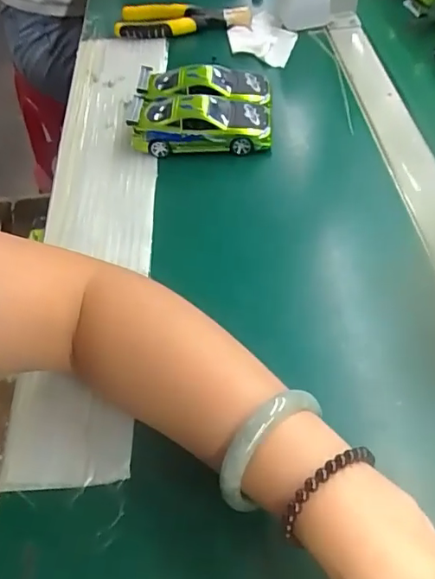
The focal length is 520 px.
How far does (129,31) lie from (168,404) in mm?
534

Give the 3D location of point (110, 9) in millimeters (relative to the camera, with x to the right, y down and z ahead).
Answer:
(-169, -444, 813)

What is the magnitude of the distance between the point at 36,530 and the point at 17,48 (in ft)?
3.482

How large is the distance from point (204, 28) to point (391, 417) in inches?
20.96

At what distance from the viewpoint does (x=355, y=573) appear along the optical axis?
202mm

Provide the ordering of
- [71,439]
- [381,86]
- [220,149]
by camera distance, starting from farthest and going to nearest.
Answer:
[381,86]
[220,149]
[71,439]

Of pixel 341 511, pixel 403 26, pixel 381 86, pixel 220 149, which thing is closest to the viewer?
pixel 341 511

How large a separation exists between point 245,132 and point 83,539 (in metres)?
0.343

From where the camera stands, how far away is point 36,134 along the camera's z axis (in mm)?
1434

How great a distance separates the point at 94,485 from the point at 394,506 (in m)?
0.170

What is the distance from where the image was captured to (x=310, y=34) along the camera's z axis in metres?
0.608

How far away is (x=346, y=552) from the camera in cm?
20.5

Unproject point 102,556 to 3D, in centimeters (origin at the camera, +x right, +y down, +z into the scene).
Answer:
(-6.2, 14.4, 28.6)

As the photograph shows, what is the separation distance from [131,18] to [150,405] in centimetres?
57.0

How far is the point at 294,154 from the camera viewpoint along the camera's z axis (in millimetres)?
483

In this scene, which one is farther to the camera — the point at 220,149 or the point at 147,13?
the point at 147,13

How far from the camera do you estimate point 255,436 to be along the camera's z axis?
0.780 ft

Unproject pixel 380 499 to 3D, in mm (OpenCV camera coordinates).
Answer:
(66, 86, 217)

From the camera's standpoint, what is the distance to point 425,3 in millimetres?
582

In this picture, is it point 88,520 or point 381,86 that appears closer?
point 88,520

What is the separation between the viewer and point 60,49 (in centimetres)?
101.2

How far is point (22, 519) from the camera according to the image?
29.8 centimetres

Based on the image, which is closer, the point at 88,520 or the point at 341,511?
the point at 341,511
